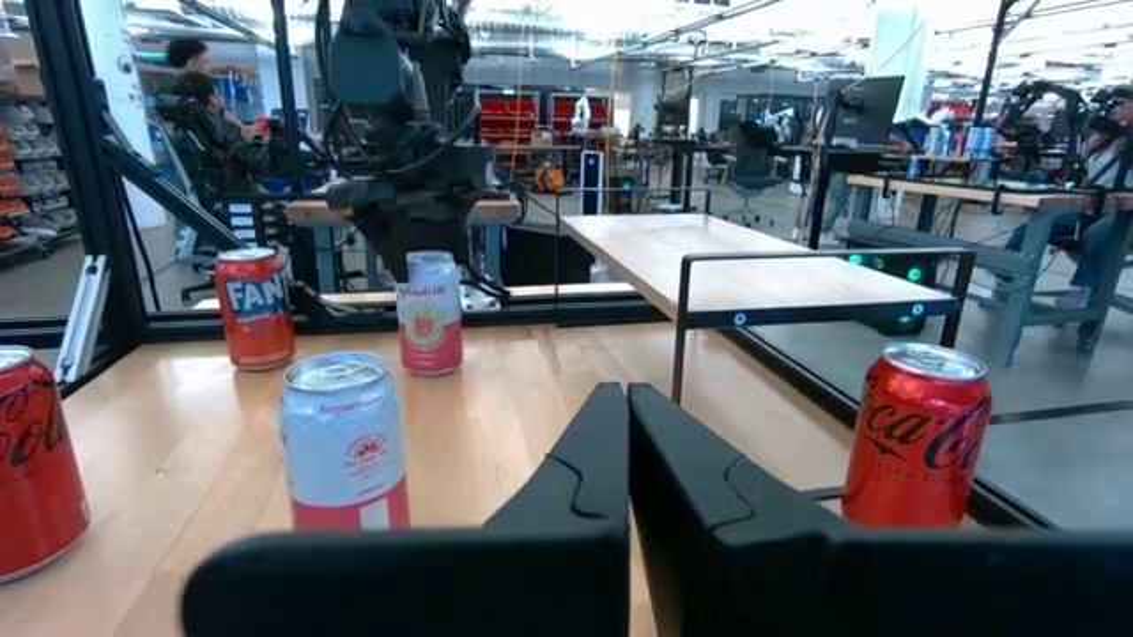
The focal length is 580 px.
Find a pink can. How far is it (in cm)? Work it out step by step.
Pixel: (431, 337)
Edges: (427, 251), (431, 373)
Apparent size = sqrt((431 - 427)^2 + (373 - 251)^2) = 122 px
True size: about 12.6 cm
Distance from the camera = focal length * true size / apparent size = 580 * 12.6 / 122 = 59.9 cm
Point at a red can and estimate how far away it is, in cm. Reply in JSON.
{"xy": [926, 397], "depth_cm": 31.3}
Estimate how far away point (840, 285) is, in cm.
39.2
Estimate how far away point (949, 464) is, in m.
0.317
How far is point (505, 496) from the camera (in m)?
0.407
